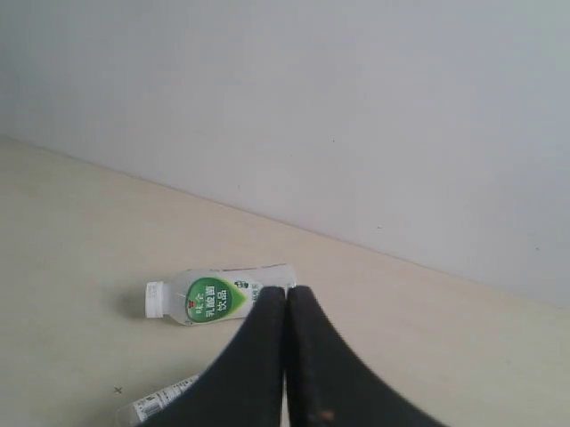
I'd like the distance from the camera to the surface at (194,264). (Unit: cm) Say it as you would aloud. sixty-three centimetres
I'd like the distance from the camera to the surface at (554,318). (Unit: cm) Say it as you would aloud. sixty-one centimetres
I'd like the distance from the camera to the surface at (490,319). (Unit: cm) Say it as you would aloud. sixty centimetres
